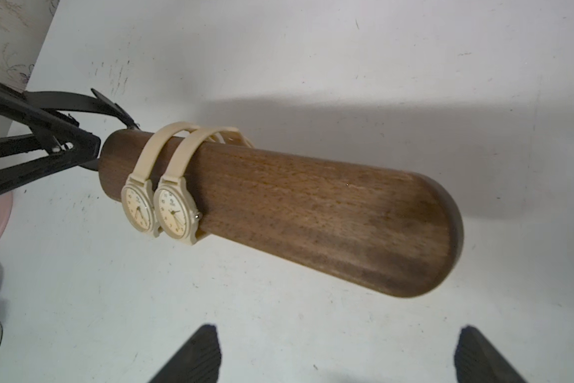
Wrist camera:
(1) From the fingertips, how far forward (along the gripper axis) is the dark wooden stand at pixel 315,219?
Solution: around 6.6 cm
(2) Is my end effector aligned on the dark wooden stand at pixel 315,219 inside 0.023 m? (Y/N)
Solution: Y
